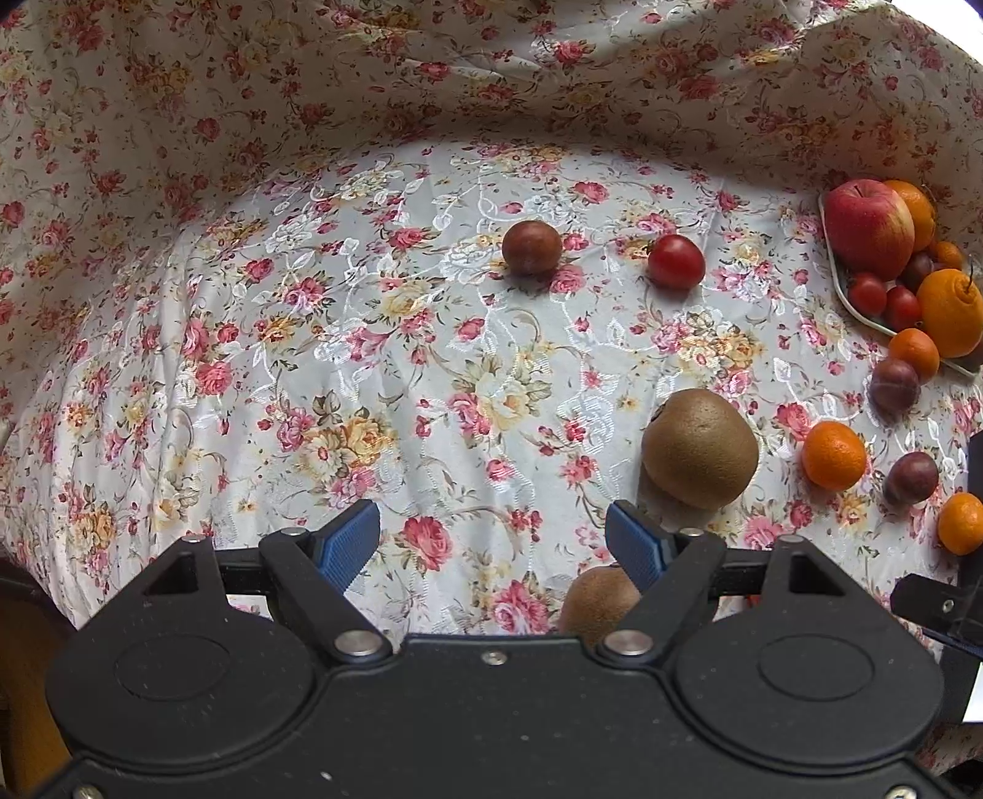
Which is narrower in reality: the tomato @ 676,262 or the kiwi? The tomato
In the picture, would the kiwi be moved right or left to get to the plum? Left
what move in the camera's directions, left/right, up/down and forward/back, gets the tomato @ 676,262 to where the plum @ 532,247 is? 84 millimeters to the left; 5 millimeters up; 2 millimeters forward
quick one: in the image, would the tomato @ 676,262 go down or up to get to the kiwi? Down
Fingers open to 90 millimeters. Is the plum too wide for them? No
